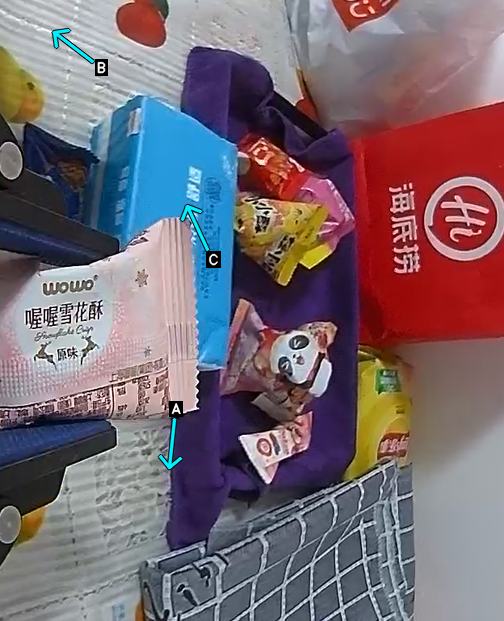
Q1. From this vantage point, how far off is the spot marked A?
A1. 0.332 m

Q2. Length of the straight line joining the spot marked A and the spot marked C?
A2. 0.178 m

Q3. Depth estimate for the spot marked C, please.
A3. 0.285 m

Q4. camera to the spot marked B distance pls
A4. 0.282 m

